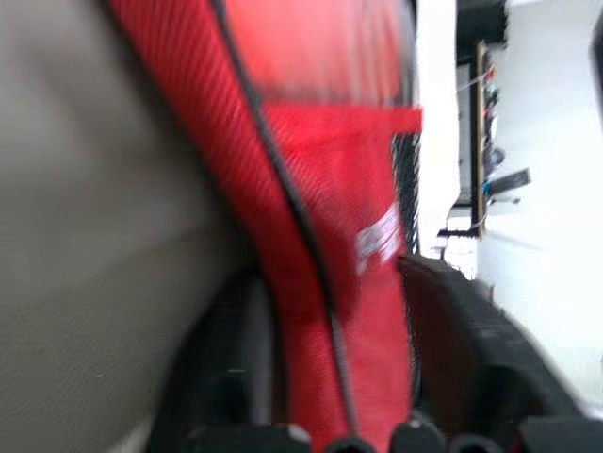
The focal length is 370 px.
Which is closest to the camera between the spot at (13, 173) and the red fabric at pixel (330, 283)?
the spot at (13, 173)

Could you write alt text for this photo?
A blurry close-up of red fabric with a thin dark line running down it, between dark gripper parts, with a white wall behind.

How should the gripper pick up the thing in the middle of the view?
Pinch a fold of the fabric gently, taking care not to snag the dark cord or trim.

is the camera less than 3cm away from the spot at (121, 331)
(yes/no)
no

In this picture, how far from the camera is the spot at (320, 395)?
10.0cm

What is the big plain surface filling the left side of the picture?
A greyish-beige surface, possibly cloth

